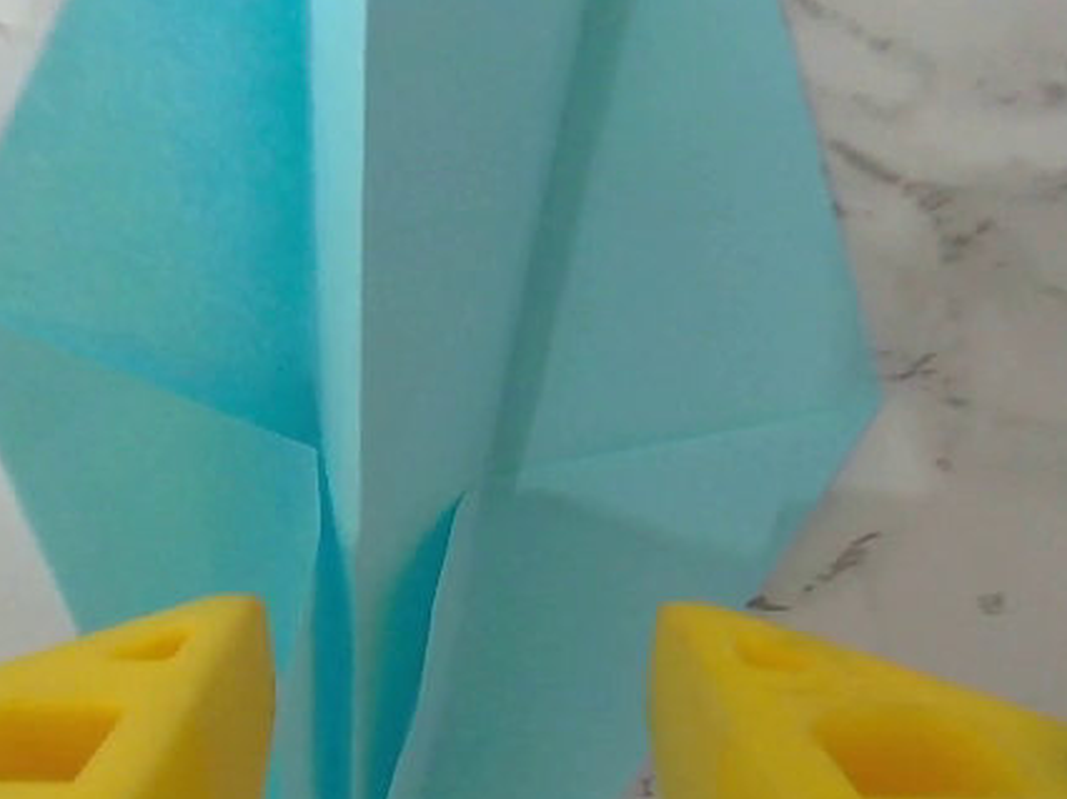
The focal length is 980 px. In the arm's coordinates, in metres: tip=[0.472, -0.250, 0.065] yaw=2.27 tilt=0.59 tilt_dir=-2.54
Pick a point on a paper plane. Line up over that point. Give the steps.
Paper plane: at (407, 251)
Going straight down, the gripper lands at: (446, 584)
Offset right in the picture ≈ -0.006 m
Offset up in the picture ≈ 0.042 m
Picture right, in the arm's axes = (cos(yaw), sin(yaw)) = (cos(2.27), sin(2.27)) = (-0.644, 0.765)
Picture up, in the arm's axes = (-sin(yaw), cos(yaw)) = (-0.765, -0.644)
Move = offset right × picture right + offset up × picture up = -0.006 × (-0.644, 0.765) + 0.042 × (-0.765, -0.644) = (-0.028, -0.032) m
New position = tip + move = (0.472, -0.250) + (-0.028, -0.032) = (0.444, -0.282) m
Length of the move = √((-0.028)² + (-0.032)²) = 0.043 m
Already lined up (within 0.02 m)? 0.043 ≥ 0.02, so no
